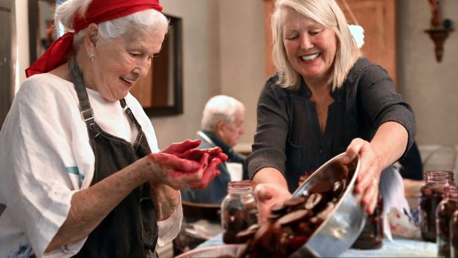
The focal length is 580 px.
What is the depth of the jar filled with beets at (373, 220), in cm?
134.9
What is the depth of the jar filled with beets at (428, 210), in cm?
144.5
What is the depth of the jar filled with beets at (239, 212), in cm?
138.3
